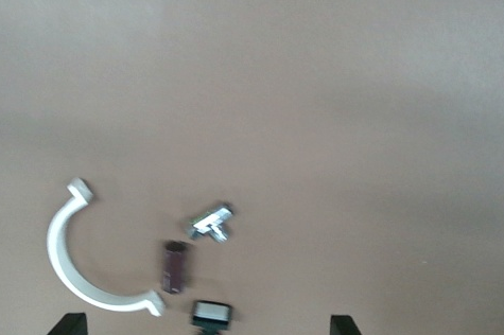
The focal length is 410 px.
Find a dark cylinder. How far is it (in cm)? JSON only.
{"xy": [176, 264], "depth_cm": 50.5}
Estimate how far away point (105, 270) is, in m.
0.542
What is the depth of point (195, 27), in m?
0.439
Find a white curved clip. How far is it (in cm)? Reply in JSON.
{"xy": [63, 262], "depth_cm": 52.7}
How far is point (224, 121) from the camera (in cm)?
46.9
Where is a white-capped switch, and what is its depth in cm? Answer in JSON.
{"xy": [210, 317], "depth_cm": 52.0}
